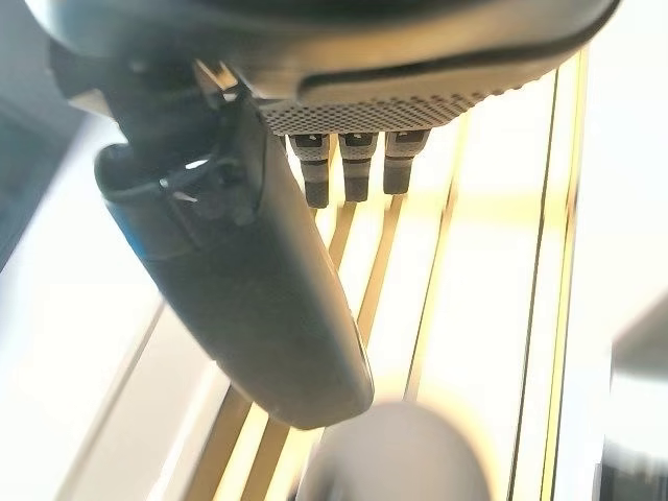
What is the distance between the camera and the point at <295, 396>? Roughly is fine. 9 cm
What's the range from the camera to the point at <350, 46>? Roughly is fine. 4 cm
Between the point at <295, 396> and the point at <412, 153>, how far is it? Roughly is fine. 11 cm
Is the point at <412, 153> farther from the camera than the point at <140, 19>, or is it the other way around? the point at <412, 153>
